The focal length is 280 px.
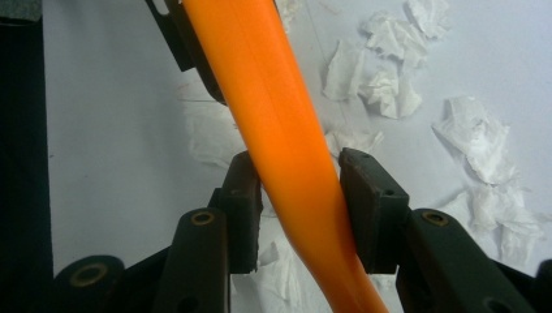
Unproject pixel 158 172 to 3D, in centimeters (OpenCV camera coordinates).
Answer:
(-7.5, 1.1, 18.2)

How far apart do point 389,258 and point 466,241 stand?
0.066 feet

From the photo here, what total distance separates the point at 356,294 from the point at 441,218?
0.037 meters

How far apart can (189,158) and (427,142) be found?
179 mm

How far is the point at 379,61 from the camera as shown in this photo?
0.771 feet

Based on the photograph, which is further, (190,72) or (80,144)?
(190,72)

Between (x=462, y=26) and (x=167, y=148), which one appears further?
(x=462, y=26)

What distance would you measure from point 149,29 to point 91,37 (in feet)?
0.129

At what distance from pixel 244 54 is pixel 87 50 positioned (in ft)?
0.609

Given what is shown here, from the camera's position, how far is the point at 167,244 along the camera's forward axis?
0.559 feet

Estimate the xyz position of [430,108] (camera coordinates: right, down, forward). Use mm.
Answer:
(126, -38, 229)

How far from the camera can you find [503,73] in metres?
0.253

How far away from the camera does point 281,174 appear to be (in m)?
0.078

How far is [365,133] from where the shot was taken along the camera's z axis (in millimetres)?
212

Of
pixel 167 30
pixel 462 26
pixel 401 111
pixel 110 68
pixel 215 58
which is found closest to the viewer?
pixel 215 58

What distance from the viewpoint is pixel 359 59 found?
23.2 cm

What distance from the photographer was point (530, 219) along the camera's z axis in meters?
0.206

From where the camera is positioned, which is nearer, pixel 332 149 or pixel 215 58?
pixel 215 58

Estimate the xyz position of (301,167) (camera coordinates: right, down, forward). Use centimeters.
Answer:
(0.7, 0.3, 7.8)

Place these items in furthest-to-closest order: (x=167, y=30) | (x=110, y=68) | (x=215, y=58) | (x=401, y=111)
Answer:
(x=401, y=111), (x=110, y=68), (x=167, y=30), (x=215, y=58)

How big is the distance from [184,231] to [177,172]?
0.128 metres

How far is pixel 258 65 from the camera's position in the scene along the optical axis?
0.231 ft

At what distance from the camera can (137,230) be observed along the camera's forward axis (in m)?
0.170
